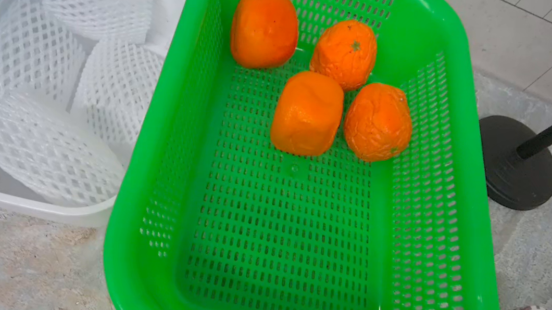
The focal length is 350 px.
the orange near x=311, y=101 width (real):
6.1 centimeters
